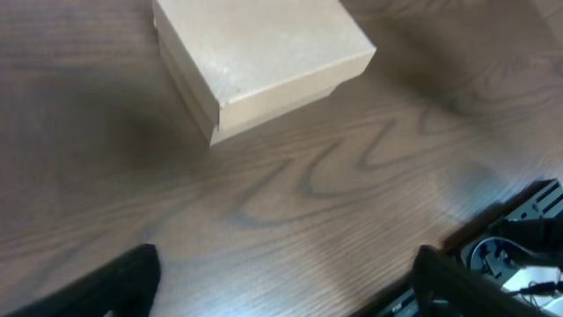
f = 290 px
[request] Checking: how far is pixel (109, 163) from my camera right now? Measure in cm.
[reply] ~30.1 centimeters
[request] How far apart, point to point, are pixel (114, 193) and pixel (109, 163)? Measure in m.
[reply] ~0.033 meters
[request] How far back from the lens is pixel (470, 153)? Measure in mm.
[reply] ~478 millimeters
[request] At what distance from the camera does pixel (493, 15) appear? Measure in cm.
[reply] ~63.2 centimeters
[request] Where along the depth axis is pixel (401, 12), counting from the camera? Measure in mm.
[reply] ~531 millimeters
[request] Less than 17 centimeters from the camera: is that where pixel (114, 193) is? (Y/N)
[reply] N
